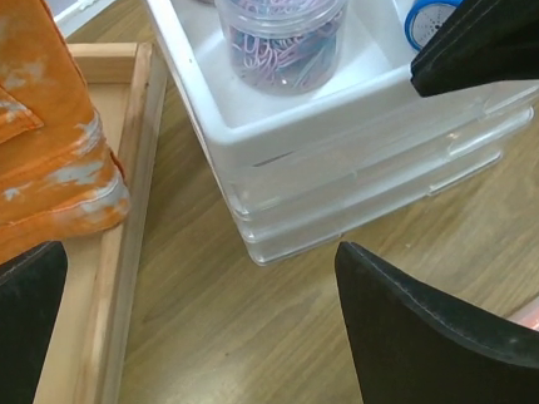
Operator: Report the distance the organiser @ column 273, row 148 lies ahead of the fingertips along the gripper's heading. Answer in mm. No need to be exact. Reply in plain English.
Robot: The remaining forward travel before the fingers are even with the organiser @ column 273, row 148 is 84mm.
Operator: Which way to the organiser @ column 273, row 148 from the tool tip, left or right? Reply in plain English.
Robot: The lateral correction needed for the organiser @ column 273, row 148 is to the right.
